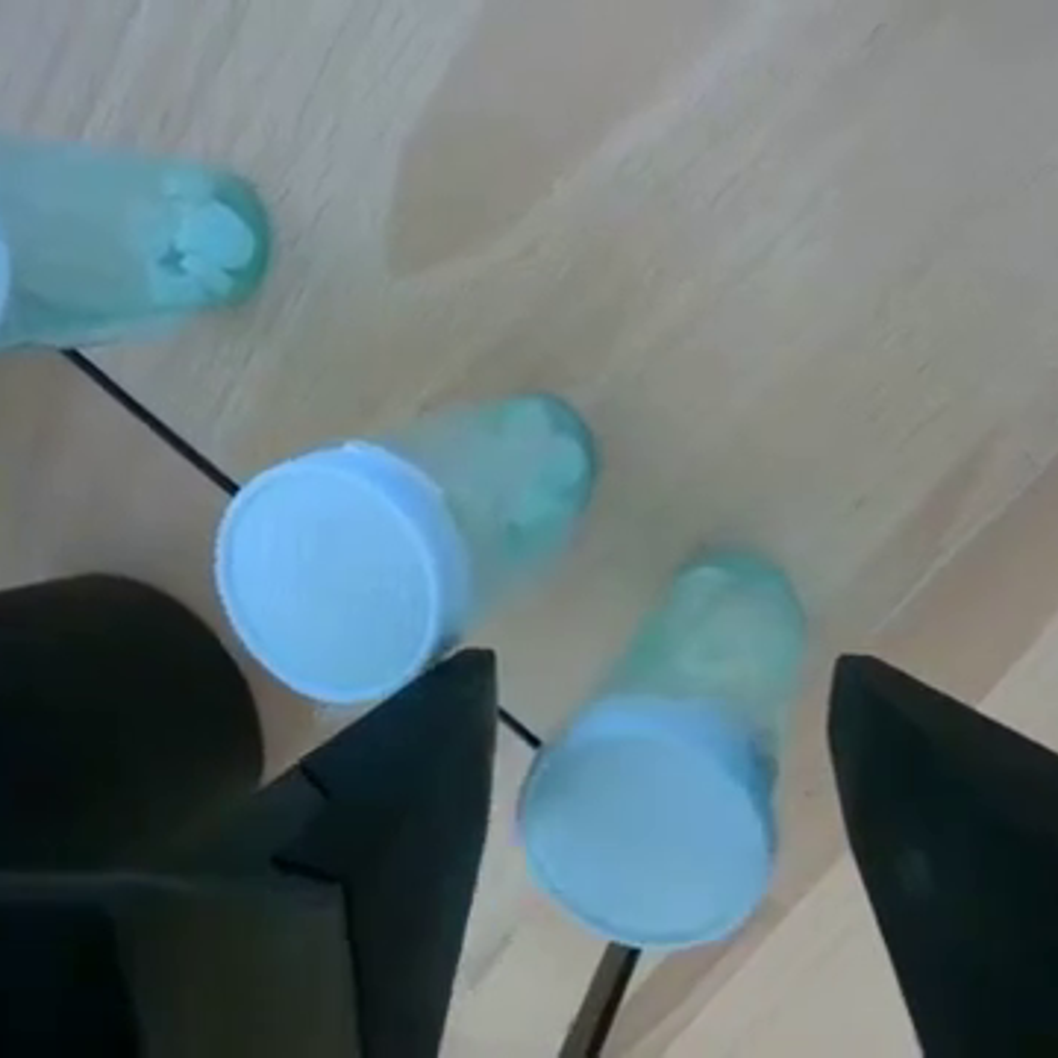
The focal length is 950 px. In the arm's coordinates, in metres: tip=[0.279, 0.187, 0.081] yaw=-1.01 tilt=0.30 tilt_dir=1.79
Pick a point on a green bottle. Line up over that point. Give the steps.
Green bottle: at (645, 800)
Where the gripper would land: (669, 703)
Offset right in the image ≈ 0.002 m
Offset up in the image ≈ -0.001 m
Image right, in the arm's axes = (cos(yaw), sin(yaw)) = (cos(-1.01), sin(-1.01)) = (0.532, -0.847)
Image up, in the arm's axes = (-sin(yaw), cos(yaw)) = (0.847, 0.532)
Move = offset right * image right + offset up * image up = 0.002 * (0.532, -0.847) + (-0.001) * (0.847, 0.532) = (0.000, -0.002) m
Target = tip + move = (0.279, 0.187) + (0.000, -0.002) = (0.279, 0.185) m
Distance to move = sqrt(0.000^2 + (-0.002)^2) = 0.002 m
Lined up already (within 0.02 m)? 0.002 < 0.02, so yes
